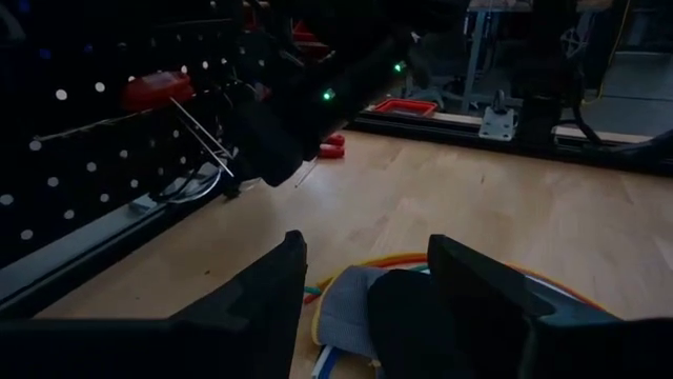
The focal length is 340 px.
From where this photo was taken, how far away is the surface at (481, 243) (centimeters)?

34.6 cm

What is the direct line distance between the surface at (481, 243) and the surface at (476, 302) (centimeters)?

29.0 cm

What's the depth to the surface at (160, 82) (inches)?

12.5 in

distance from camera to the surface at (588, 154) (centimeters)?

50.1 cm

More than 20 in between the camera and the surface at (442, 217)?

no

